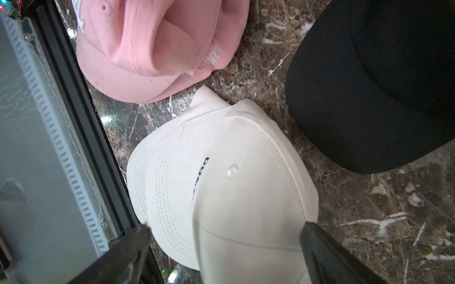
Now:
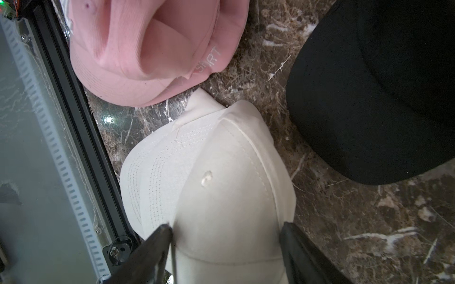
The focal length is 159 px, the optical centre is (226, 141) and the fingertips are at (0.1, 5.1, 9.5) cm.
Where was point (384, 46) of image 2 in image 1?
[376, 43]
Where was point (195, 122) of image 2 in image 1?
[200, 118]
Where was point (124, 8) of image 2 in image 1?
[138, 10]
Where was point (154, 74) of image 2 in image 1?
[163, 71]
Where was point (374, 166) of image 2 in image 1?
[368, 156]
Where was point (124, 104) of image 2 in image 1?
[129, 101]
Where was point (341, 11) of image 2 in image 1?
[336, 10]
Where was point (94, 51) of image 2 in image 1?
[108, 50]
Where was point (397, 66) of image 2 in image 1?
[387, 61]
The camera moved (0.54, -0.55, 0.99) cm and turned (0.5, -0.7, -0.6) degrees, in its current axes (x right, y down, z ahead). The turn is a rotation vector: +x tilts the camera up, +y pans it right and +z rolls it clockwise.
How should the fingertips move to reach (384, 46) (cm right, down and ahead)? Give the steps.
In image 1: (376, 43)
Lens distortion: small
With the camera's turn undone = (376, 43) rotated by (-0.5, 0.7, 0.6) degrees = (380, 45)
Shift in x = 380 - 384 = -4 px, too small to triangulate
Depth by eye ≈ 12.5 cm
Right of the camera ≈ 12.5 cm
Down from the camera ≈ -7.0 cm
Offset = (right, down, depth) - fingertips = (12.5, -7.0, 12.5) - (0.1, 5.1, 9.5) = (12.4, -12.1, 3.0) cm
Between the fingers? no
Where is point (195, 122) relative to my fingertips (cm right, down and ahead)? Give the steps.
In image 1: (200, 118)
Lens distortion: small
With the camera's turn undone = (200, 118) rotated by (-0.5, 0.7, 0.6) degrees = (202, 119)
Shift in x = 202 - 195 = 7 px, too small to triangulate
Depth by eye ≈ 19.5 cm
Right of the camera ≈ -3.8 cm
Down from the camera ≈ -2.1 cm
Offset = (right, down, depth) - fingertips = (-3.8, -2.1, 19.5) - (0.1, 5.1, 9.5) = (-3.9, -7.2, 10.0) cm
Between the fingers? no
